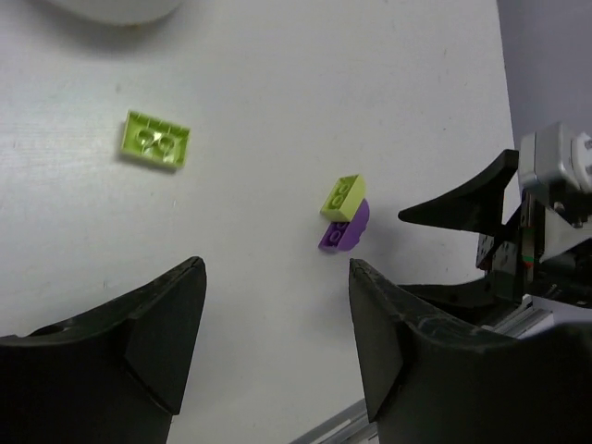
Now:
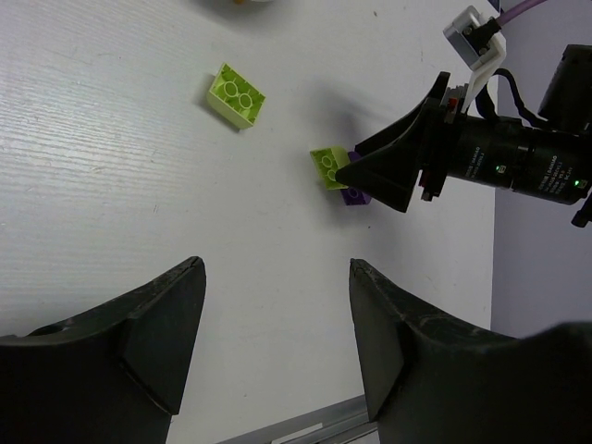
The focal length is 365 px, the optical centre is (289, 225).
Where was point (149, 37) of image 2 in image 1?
[40, 109]
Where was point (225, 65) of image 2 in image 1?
[131, 112]
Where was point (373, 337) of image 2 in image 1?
on the gripper
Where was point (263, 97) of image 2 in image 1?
[187, 131]
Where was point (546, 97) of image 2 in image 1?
moved
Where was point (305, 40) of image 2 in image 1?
[230, 38]
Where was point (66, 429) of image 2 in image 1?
on the gripper
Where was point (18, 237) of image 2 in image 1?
out of view
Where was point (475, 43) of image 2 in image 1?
moved
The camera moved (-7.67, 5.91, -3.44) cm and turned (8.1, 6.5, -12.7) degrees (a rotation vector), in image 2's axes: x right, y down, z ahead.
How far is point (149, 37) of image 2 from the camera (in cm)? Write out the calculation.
Match in image 1: (40, 109)
Lens distortion: small
With the camera's turn undone = (40, 109) rotated by (-8.1, -6.5, 12.7) degrees = (16, 99)
Disparity in x = 16 - 149 = -133 px
Pixels from centre = 16 - 289 = -273 px
Depth = (focal length * move right - pixels from centre * move ahead) / disparity = (365 * (-7.67) - (-273) * (-3.44)) / (-133) = (-2799.55 - 939.12) / (-133) = -3738.67 / (-133) = 28.1 cm
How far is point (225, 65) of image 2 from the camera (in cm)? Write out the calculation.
Match in image 1: (131, 112)
Lens distortion: small
With the camera's turn undone = (131, 112) rotated by (-8.1, -6.5, 12.7) degrees = (111, 125)
Disparity in x = 111 - 225 = -114 px
Pixels from centre = 111 - 289 = -178 px
Depth = (focal length * move right - pixels from centre * move ahead) / disparity = (365 * (-7.67) - (-178) * (-3.44)) / (-114) = (-2799.55 - 612.32) / (-114) = -3411.87 / (-114) = 29.9 cm
